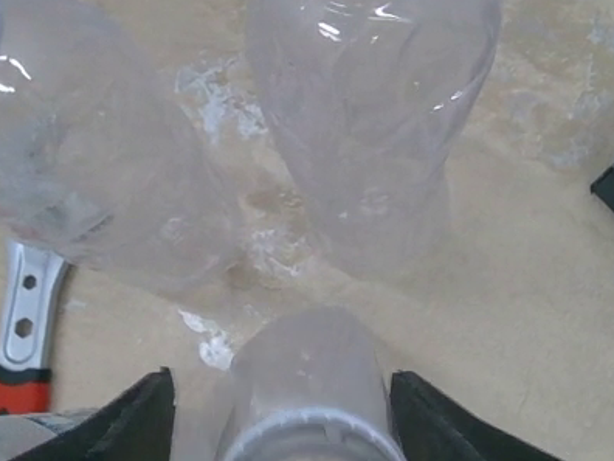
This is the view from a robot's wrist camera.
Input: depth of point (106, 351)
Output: 30.9 cm
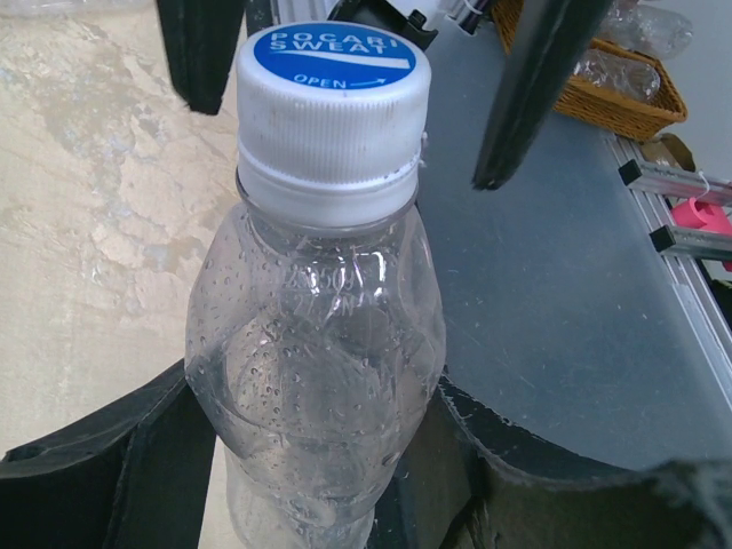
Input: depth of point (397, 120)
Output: 7.0 cm
